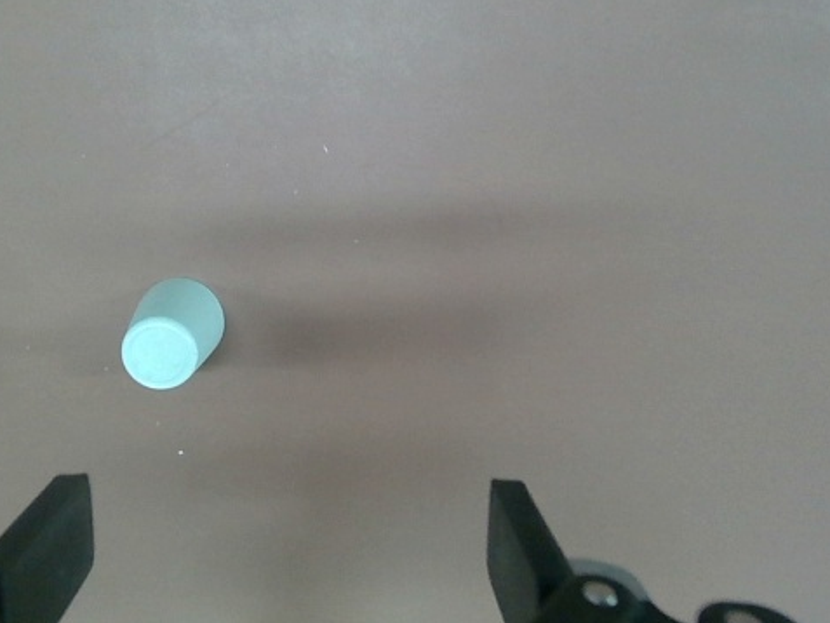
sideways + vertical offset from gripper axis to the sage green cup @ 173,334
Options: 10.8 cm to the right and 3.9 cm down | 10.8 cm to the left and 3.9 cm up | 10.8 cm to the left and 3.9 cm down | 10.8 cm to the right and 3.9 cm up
10.8 cm to the left and 3.9 cm down
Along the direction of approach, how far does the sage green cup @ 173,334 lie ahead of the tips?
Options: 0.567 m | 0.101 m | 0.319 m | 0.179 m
0.319 m
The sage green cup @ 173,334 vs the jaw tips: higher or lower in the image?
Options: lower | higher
higher
